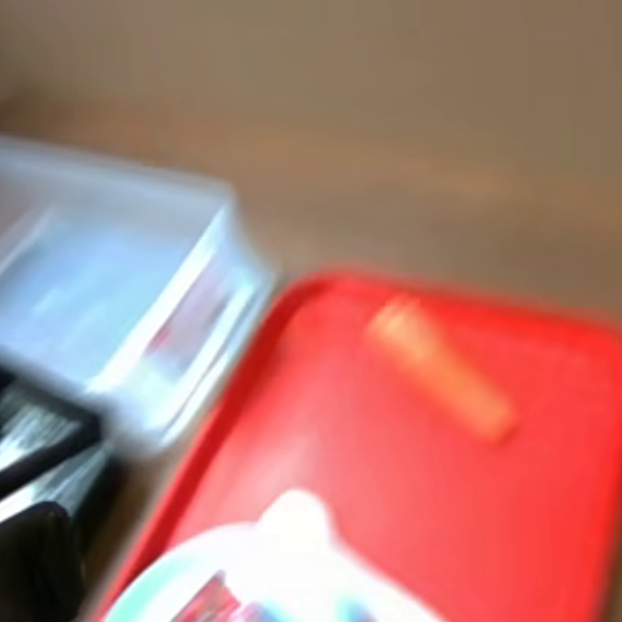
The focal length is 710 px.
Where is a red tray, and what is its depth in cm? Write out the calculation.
Pixel: (476, 517)
Edge pixels: (204, 425), (620, 518)
Span in the image = sqrt((620 - 204)^2 + (518 - 425)^2) = 426 px
True span ≈ 30.3 cm
Depth = focal length * true span / span in the image = 710 * 30.3 / 426 = 50.5 cm
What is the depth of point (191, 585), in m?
0.463
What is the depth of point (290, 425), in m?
0.532
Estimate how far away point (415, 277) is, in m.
0.594
